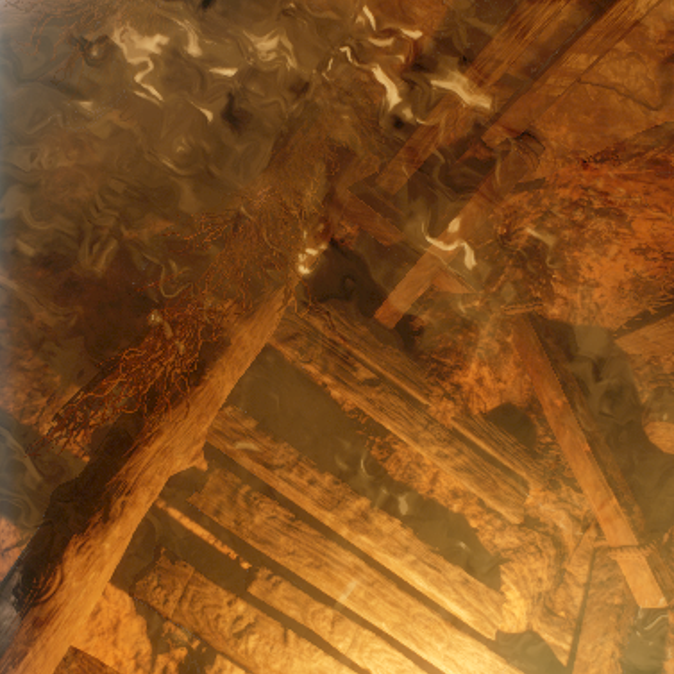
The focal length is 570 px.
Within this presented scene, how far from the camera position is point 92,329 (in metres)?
3.01

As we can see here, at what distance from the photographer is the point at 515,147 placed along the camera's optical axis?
3453 mm

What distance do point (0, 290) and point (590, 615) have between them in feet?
12.3

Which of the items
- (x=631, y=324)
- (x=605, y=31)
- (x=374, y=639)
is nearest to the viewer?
(x=374, y=639)

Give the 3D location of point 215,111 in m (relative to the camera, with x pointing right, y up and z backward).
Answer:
(-0.76, 1.36, -3.57)

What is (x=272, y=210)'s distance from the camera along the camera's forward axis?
9.16 ft

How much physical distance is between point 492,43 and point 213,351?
1992 millimetres

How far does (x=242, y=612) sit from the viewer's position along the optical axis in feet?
8.19

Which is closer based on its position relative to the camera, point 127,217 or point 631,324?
point 127,217

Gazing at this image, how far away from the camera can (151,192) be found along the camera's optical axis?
3385mm

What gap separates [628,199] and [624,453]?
1544mm

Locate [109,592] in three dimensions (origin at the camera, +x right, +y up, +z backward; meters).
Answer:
(-1.17, -1.32, -2.70)

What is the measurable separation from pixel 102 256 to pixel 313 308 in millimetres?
1283

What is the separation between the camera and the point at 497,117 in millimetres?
3447

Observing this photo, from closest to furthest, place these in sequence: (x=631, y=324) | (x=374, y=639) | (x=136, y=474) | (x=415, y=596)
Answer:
(x=136, y=474) < (x=374, y=639) < (x=415, y=596) < (x=631, y=324)

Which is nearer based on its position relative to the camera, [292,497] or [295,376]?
[292,497]

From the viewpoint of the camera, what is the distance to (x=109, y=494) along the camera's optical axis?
211 centimetres

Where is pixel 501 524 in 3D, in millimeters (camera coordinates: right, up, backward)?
(989, -1166, -3588)

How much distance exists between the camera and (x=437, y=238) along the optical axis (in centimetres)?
358

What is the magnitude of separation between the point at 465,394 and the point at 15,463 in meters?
2.63

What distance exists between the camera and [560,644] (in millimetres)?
3538

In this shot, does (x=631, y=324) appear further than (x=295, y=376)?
Yes

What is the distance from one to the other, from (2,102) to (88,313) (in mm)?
1398
